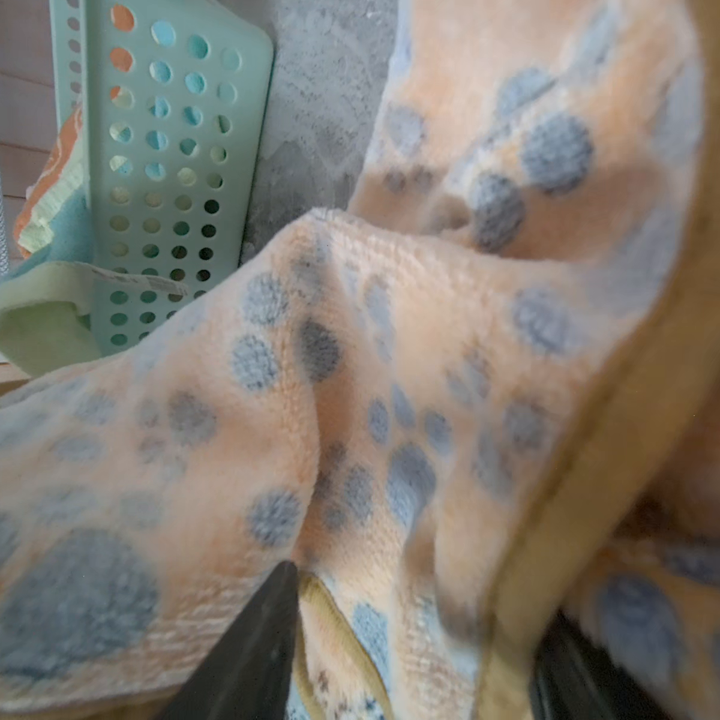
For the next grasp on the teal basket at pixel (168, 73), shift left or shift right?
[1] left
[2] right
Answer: [1]
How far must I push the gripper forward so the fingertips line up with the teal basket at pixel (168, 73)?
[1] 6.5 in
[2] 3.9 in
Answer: [1]
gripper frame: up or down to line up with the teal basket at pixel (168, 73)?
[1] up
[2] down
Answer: [1]
